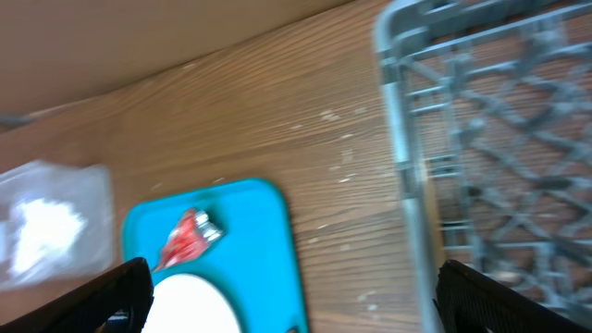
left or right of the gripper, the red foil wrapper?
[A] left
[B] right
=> A
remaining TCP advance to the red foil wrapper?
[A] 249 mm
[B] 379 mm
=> A
